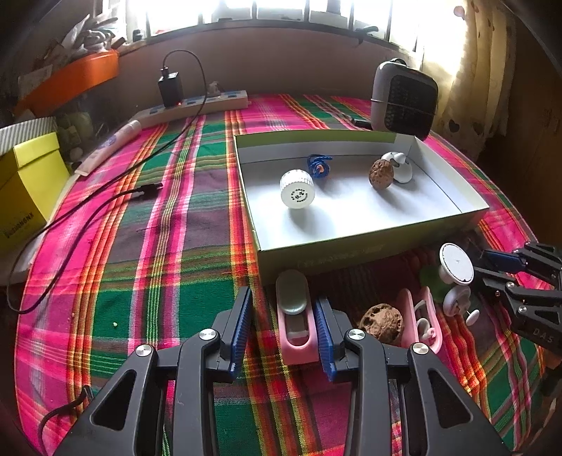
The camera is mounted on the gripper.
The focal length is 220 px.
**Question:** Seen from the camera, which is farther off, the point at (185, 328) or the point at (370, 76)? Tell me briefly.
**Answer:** The point at (370, 76) is more distant.

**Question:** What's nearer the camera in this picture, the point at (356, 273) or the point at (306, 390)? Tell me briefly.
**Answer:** The point at (306, 390), by the look of it.

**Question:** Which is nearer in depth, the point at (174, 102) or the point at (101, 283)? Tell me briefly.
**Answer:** Looks like the point at (101, 283).

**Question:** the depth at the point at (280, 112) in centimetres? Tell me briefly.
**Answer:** Depth: 35.1 centimeters.

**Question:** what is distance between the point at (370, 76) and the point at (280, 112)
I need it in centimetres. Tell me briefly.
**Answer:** Somewhere around 40.0 centimeters.

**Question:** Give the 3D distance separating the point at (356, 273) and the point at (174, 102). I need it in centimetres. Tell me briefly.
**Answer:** The distance is about 44.1 centimeters.

